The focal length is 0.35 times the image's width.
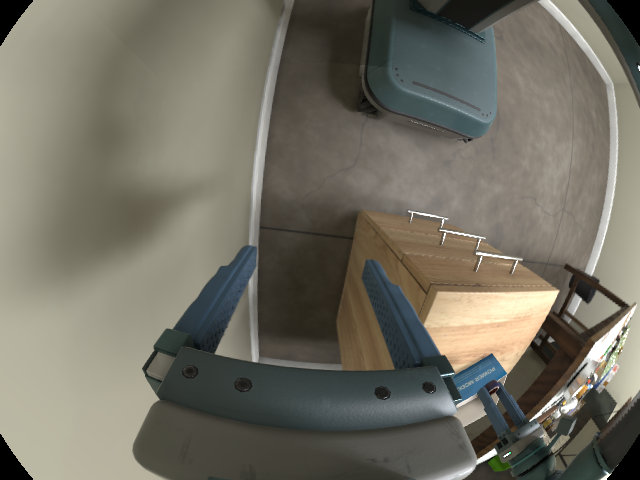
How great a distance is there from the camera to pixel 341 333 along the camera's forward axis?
86.7 centimetres

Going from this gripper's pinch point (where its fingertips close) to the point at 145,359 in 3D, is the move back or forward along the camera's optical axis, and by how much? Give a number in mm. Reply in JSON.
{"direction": "forward", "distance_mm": 40}

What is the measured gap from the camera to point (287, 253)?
0.905 m

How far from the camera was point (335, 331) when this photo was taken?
3.449ft

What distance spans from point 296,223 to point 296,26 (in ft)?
2.671

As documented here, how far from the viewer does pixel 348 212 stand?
85.5cm

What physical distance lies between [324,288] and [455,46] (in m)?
1.049

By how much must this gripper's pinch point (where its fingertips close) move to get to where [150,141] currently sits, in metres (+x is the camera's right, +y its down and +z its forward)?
(-0.192, -0.133, 0.027)

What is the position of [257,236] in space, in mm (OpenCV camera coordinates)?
(-243, -14, 853)

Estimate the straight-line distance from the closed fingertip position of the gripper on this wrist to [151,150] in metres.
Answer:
0.233

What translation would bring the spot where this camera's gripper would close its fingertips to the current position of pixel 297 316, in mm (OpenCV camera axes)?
(-99, 342, 846)

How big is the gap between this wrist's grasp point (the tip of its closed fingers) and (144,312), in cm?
23.8

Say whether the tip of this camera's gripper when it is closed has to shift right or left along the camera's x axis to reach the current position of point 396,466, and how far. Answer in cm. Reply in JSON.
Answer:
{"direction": "right", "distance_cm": 2.3}

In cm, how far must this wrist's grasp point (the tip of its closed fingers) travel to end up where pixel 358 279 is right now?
59.2

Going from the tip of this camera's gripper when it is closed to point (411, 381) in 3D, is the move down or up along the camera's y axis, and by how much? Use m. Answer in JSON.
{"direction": "down", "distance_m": 0.024}

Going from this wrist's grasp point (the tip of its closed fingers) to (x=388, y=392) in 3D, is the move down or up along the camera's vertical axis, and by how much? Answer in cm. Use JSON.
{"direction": "down", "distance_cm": 2.4}

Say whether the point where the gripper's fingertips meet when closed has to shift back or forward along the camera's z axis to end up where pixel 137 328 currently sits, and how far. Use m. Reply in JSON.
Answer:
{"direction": "forward", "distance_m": 0.033}

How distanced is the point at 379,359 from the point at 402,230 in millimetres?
343

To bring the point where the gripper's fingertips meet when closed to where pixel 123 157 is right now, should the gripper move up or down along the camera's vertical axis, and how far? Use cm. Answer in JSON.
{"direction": "up", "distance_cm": 10.1}

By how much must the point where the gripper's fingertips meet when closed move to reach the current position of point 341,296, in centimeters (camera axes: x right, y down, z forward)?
(10.3, 23.5, 81.4)
